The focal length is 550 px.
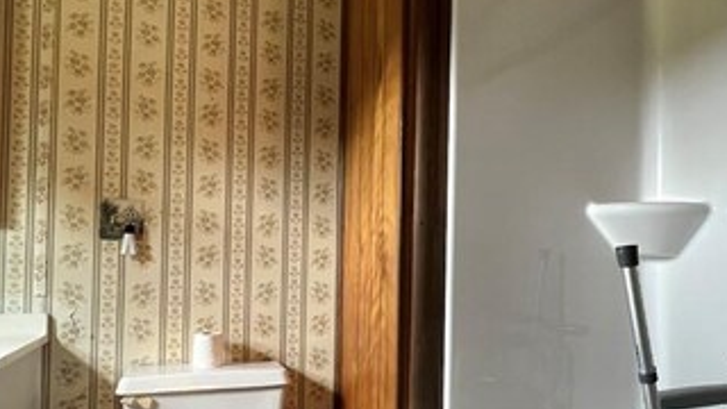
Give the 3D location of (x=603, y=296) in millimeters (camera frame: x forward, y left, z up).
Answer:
(1395, -670, -255)

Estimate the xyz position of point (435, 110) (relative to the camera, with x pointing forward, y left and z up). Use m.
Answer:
(1.33, -0.19, 0.22)

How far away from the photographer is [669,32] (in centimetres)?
148

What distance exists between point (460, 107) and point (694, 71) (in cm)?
68

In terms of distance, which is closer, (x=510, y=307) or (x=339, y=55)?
(x=510, y=307)

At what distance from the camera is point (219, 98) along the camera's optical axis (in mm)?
1992

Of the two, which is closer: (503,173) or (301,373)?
(503,173)

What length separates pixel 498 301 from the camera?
1.33 m

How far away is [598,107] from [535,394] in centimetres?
81

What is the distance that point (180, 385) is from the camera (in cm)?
168

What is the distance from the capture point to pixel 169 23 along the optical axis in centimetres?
200

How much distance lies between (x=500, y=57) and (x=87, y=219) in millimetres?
1336

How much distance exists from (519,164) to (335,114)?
2.86 ft

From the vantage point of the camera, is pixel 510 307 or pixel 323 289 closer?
pixel 510 307

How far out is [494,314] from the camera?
132cm

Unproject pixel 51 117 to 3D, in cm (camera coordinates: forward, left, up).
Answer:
(190, 88, 24)

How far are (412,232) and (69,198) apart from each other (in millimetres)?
1127

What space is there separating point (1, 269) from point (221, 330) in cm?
61

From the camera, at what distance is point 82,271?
1.87 metres

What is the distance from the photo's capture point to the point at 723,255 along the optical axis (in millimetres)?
1225

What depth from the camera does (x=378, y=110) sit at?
1592mm
